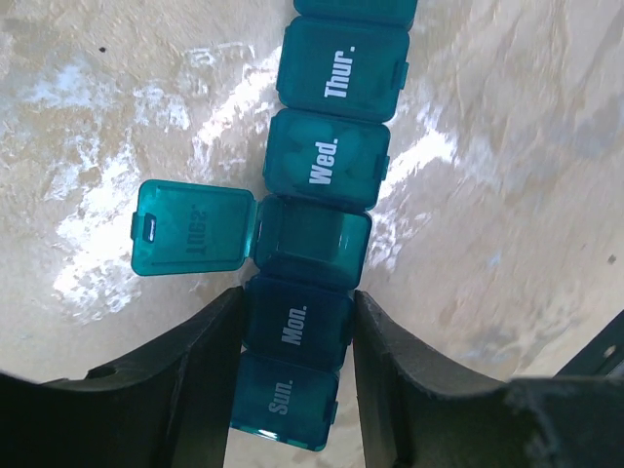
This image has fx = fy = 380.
### need width of the flipped-open lid near 193,229
Report lengths in cm. Answer none if you can't see it.
4.1 cm

### Point to the teal-blue plastic pill-organiser strip, then give the depth in cm. Answer none if you can't see it.
327,165, 12.7 cm

